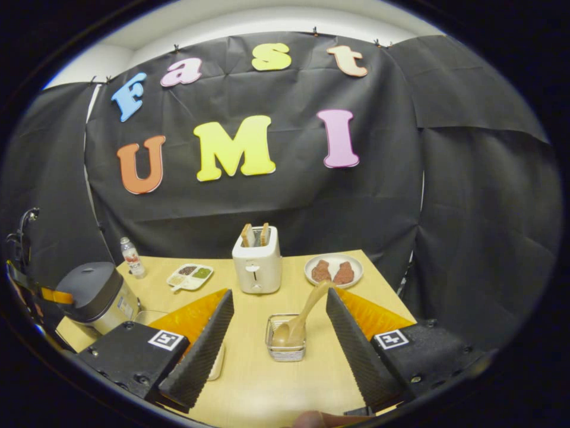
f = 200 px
Operator: Tell me whether the spot at [385, 239] is closer to the camera than the spot at [189, 331]. True or false?
Robot: false
Operator: From where this photo was taken, how far away is the spot at [198, 117] (cm)?
Robot: 74.0 centimetres
Operator: distance camera the spot at [358, 97]
Answer in cm.
Robot: 73.4 centimetres
Operator: Please report how much more distance separates the camera from the spot at [384, 256] than from the spot at [203, 277]. Answer in cm.
Robot: 31.5 centimetres
